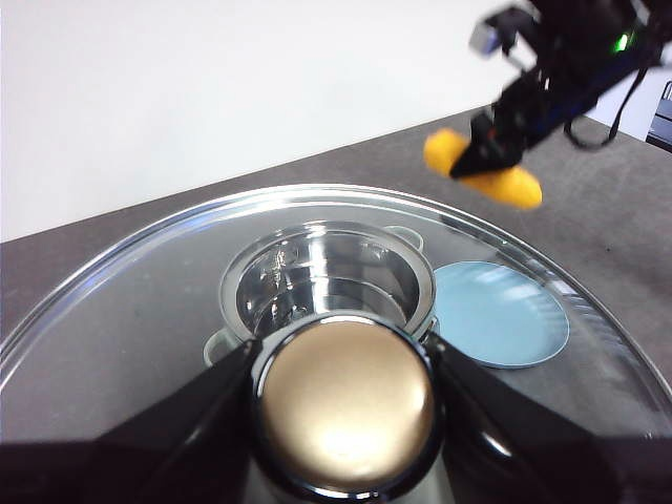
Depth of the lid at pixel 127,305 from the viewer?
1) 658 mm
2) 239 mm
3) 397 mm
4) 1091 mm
1
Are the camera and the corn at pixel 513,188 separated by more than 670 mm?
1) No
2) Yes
1
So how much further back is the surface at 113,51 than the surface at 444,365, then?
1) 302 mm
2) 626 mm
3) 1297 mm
2
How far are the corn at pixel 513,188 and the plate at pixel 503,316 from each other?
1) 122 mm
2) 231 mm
2
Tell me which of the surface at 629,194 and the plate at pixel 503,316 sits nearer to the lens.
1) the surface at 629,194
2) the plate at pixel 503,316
2
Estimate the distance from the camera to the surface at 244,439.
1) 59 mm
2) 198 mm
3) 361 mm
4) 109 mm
4
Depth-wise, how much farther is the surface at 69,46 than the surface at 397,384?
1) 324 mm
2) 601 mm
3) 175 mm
2
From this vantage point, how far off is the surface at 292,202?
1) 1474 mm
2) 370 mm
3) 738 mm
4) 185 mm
2
